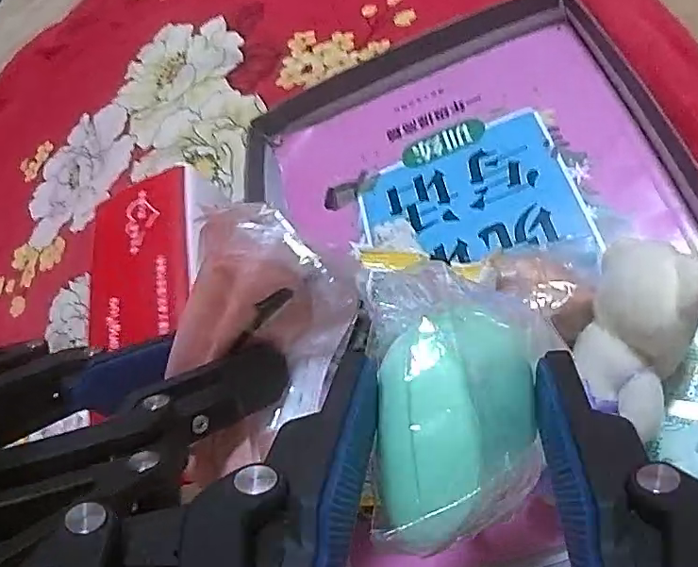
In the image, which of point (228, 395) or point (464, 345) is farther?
point (228, 395)

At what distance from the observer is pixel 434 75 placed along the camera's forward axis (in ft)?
1.149

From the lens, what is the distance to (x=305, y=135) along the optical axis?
1.236 feet

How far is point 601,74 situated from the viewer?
29.5 cm

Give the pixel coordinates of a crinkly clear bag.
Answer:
(452, 414)

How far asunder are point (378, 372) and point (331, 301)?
52 millimetres

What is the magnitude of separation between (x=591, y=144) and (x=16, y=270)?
51.2 cm

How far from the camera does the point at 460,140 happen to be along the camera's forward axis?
12.73 inches

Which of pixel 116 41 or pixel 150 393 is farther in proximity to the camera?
pixel 116 41

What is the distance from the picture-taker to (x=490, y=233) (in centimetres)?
28.9

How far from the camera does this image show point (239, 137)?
419mm

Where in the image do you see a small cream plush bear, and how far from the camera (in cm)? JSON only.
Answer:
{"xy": [645, 315], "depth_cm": 17.3}

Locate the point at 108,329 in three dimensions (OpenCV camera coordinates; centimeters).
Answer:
(-12.1, 2.5, 27.2)

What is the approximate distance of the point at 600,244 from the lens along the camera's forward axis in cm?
25.8

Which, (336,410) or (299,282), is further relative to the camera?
(299,282)

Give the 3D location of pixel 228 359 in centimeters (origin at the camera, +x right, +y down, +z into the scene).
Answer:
(-3.5, 2.2, 16.4)

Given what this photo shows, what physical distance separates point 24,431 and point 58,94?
0.593 m

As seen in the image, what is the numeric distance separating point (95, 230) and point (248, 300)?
192 millimetres

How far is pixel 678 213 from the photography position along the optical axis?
0.804 ft
